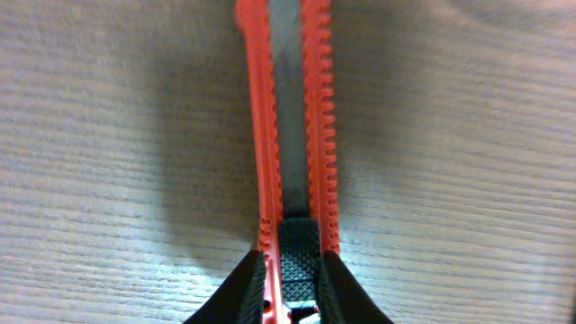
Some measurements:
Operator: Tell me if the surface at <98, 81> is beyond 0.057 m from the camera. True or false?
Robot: true
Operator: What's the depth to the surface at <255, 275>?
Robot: I'd say 0.081 m.
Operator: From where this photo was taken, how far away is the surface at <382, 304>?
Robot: About 0.118 m from the camera.
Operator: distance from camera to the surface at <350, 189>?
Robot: 0.106 m.
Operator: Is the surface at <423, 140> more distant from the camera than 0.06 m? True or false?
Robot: true
